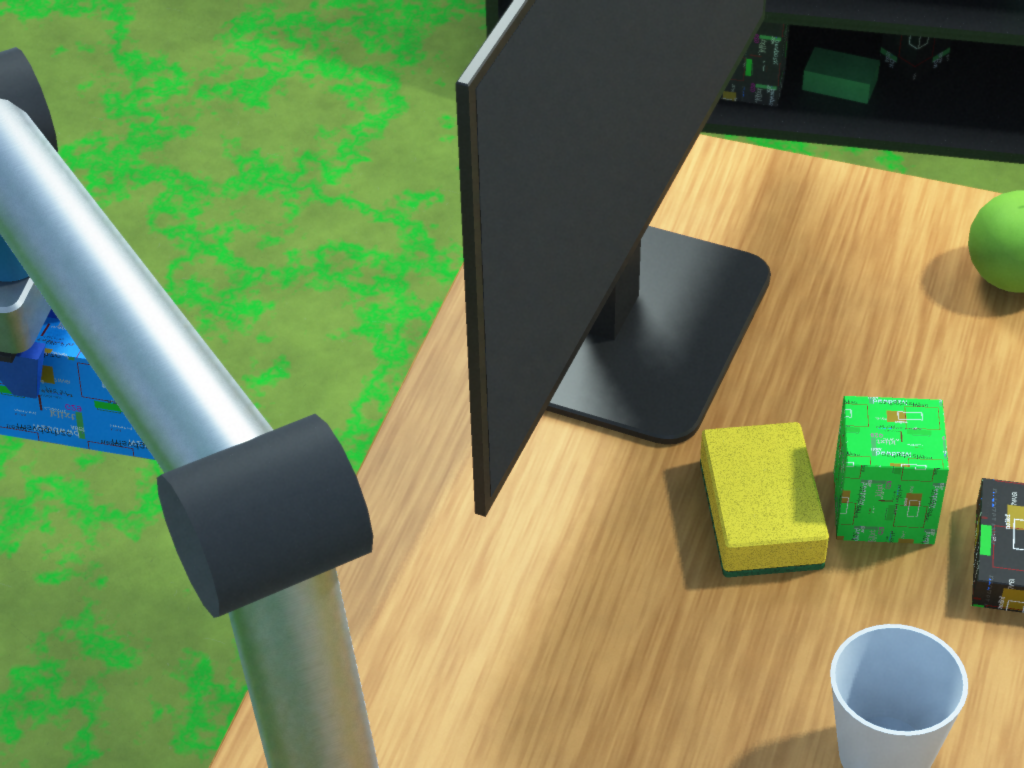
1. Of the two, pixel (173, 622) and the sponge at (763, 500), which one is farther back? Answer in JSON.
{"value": "pixel (173, 622)"}
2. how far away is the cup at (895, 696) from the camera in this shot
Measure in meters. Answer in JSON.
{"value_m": 1.45}
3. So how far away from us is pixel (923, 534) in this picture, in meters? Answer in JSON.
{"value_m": 1.57}
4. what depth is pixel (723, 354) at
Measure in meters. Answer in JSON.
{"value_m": 1.70}
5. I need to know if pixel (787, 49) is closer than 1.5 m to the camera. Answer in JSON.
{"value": false}
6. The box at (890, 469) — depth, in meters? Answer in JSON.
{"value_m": 1.52}
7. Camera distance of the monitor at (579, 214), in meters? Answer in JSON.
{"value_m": 1.48}
